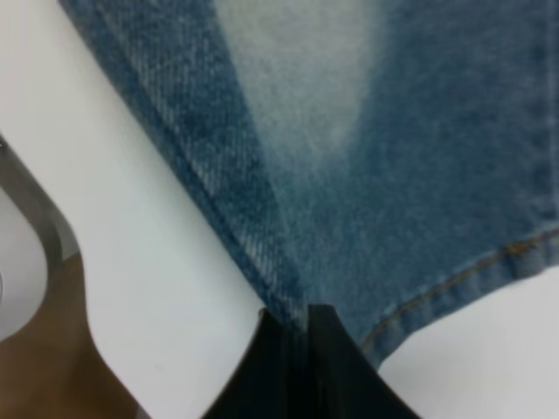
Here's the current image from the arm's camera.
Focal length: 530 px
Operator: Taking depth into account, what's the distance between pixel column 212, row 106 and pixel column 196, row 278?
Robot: About 7.0 centimeters
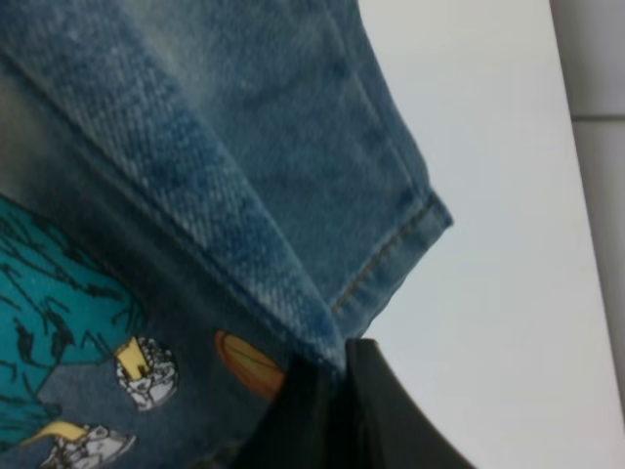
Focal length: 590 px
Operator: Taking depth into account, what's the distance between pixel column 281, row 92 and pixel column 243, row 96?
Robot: About 1.5 centimeters
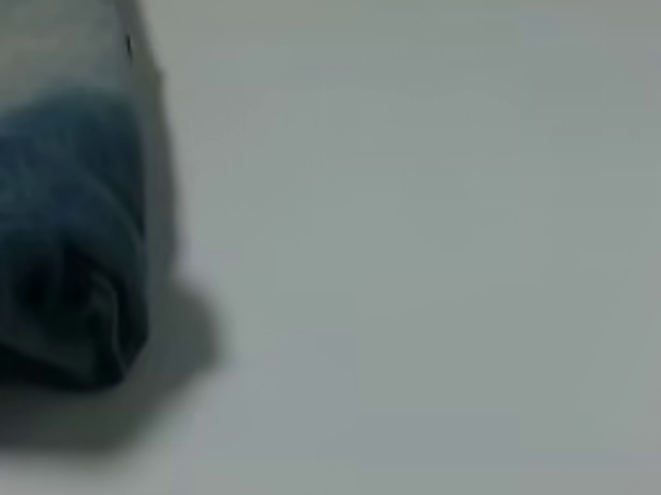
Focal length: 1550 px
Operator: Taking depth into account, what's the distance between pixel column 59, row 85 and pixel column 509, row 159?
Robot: About 15.2 centimeters
